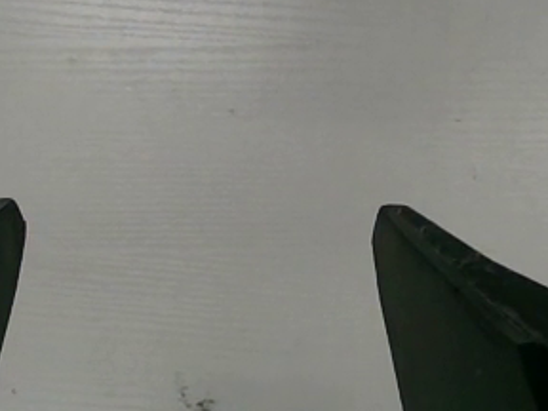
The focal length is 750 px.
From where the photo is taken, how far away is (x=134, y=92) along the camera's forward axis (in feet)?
1.075

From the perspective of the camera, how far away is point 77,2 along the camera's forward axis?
325mm

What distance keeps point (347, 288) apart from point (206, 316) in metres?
0.063

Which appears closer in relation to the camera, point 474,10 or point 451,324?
point 451,324

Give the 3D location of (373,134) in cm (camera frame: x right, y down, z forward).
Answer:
(4.4, -3.2, 33.4)

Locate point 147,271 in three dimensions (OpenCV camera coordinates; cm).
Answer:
(-5.6, 2.9, 33.0)

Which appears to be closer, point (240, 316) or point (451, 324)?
point (451, 324)

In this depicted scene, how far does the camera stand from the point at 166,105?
1.079 feet

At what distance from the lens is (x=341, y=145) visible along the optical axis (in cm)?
33.4

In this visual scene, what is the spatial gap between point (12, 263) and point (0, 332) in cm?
1.3

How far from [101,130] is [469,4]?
0.175 m

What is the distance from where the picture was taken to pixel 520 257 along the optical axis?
33.9 centimetres

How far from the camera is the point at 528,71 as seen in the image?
0.338 metres

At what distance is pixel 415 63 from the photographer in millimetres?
335

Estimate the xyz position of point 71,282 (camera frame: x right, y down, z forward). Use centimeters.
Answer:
(-9.0, 3.4, 32.8)

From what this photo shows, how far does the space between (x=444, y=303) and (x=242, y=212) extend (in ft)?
0.746

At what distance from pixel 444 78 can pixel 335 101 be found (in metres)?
0.050

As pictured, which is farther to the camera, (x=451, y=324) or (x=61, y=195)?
(x=61, y=195)

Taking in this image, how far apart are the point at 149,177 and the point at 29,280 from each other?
7.0 centimetres

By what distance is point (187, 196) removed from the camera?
330 mm

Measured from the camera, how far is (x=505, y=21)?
0.337m
